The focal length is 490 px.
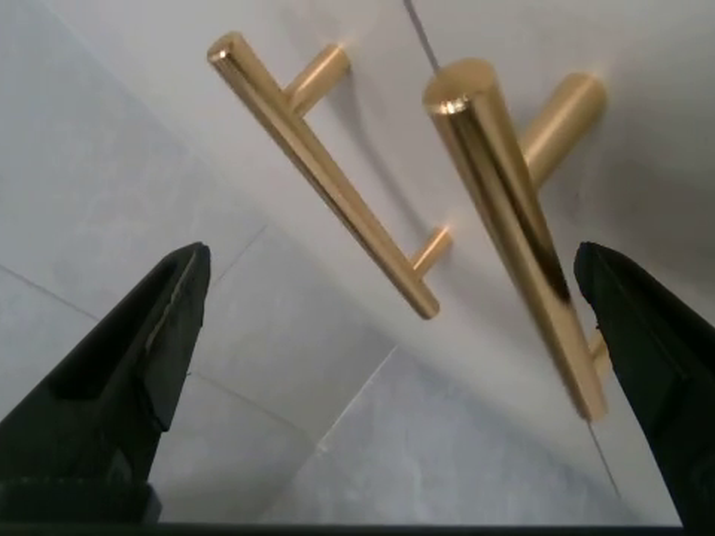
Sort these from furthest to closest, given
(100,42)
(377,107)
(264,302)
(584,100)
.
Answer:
(264,302) → (100,42) → (377,107) → (584,100)

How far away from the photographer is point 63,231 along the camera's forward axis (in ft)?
1.62

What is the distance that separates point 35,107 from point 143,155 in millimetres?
102

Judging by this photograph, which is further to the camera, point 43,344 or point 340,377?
point 340,377

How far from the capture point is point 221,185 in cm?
57.2

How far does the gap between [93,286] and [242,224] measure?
18.0cm

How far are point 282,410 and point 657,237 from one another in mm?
720

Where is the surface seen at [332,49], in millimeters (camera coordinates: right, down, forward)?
(-8, -67, 148)

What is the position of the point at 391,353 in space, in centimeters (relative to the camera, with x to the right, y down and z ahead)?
(6.1, 15.6, 88.4)

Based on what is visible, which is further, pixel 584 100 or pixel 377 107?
pixel 377 107

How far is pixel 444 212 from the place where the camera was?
0.677ft

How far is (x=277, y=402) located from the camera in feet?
2.51

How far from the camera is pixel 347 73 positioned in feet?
0.52

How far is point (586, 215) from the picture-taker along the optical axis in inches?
5.41

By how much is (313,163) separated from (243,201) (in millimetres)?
464

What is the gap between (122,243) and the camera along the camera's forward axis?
533 mm

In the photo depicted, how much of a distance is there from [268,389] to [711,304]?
67.5 cm

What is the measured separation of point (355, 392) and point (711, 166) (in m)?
0.81

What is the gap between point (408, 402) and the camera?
32.49 inches

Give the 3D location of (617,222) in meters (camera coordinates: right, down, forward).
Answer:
(0.070, -0.012, 0.131)

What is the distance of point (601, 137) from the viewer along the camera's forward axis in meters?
0.11

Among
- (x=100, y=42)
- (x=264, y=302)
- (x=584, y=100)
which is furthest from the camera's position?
(x=264, y=302)
